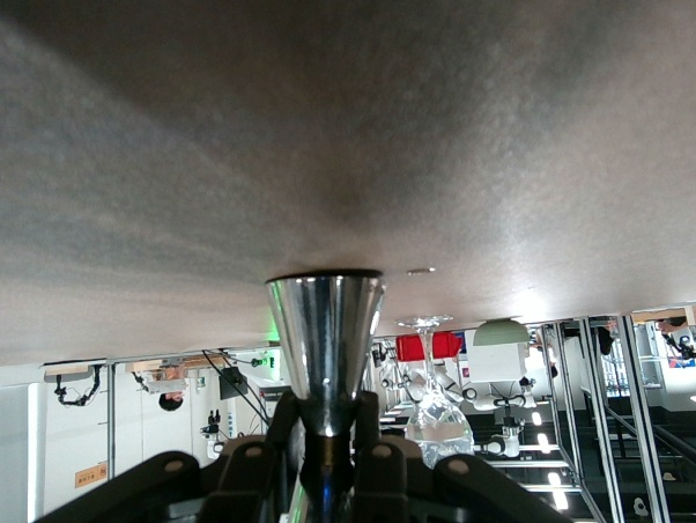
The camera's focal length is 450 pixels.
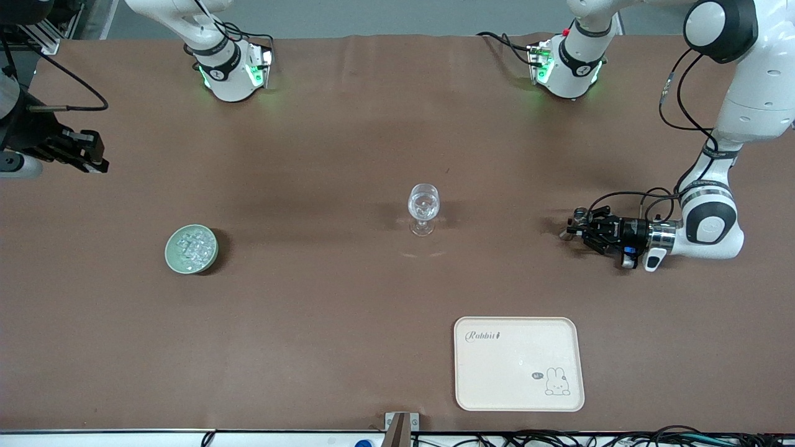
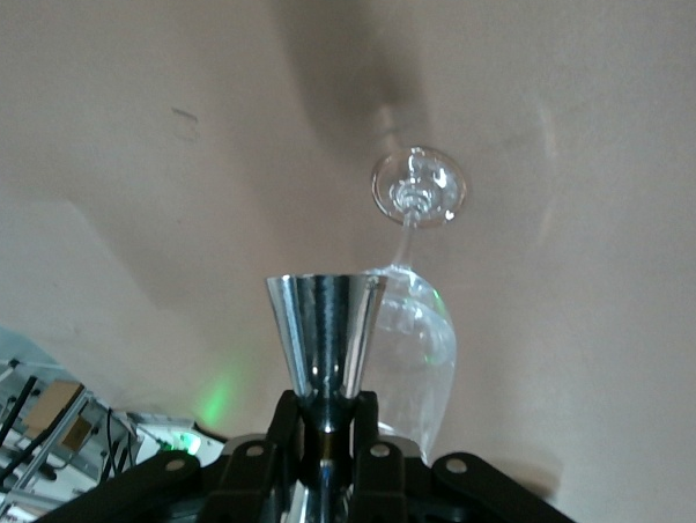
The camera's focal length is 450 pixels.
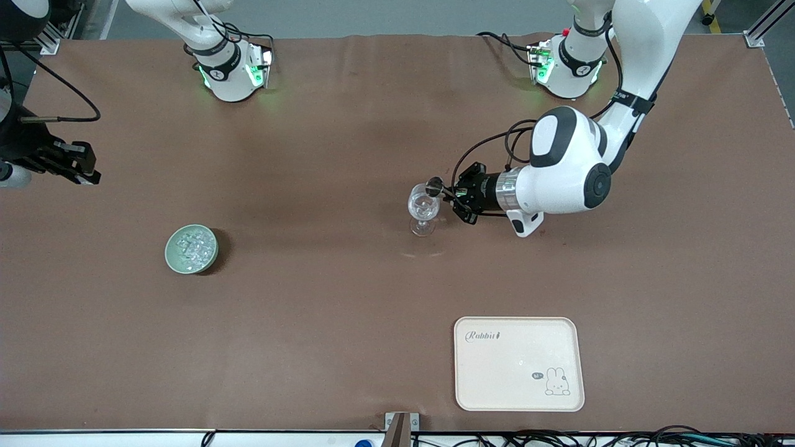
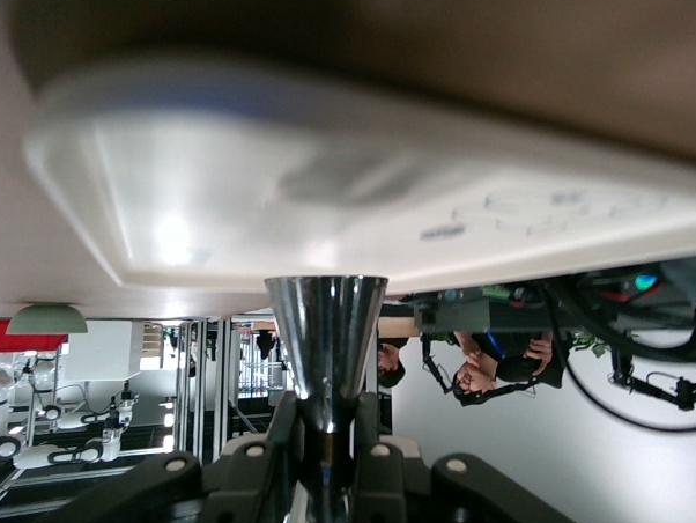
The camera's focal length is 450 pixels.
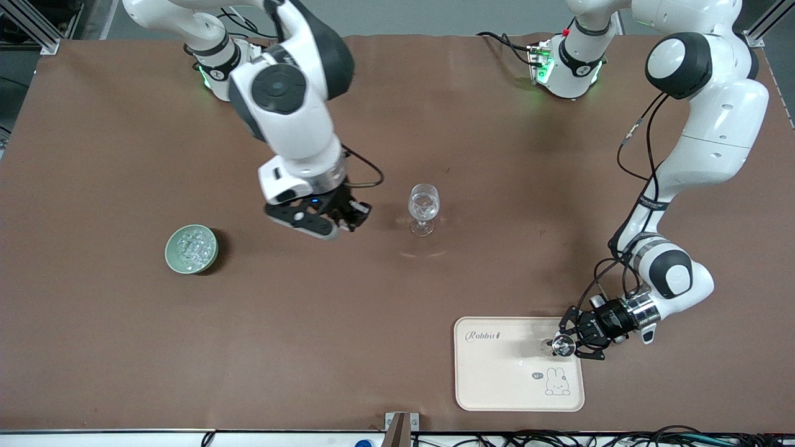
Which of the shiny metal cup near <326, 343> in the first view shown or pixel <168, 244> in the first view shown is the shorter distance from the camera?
pixel <168, 244> in the first view shown

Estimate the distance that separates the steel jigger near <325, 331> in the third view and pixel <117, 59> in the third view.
0.285 meters

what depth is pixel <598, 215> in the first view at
0.097 meters

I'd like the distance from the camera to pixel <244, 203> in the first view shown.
0.070 meters

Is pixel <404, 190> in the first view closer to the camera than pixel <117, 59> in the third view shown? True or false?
true

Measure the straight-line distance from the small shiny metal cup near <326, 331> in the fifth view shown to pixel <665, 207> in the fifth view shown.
0.127 meters

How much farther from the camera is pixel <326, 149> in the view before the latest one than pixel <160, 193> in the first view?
0.041 meters

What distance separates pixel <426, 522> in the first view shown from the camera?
0.107 meters

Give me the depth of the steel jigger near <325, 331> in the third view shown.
0.134 meters

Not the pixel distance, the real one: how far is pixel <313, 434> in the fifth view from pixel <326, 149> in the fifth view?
0.086 meters

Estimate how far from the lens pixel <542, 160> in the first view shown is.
0.063 meters

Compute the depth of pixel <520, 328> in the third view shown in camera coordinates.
0.407 meters

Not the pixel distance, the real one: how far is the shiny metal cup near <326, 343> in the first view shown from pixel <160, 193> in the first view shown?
0.084 meters

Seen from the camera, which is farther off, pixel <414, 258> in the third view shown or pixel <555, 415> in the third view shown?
pixel <555, 415> in the third view shown

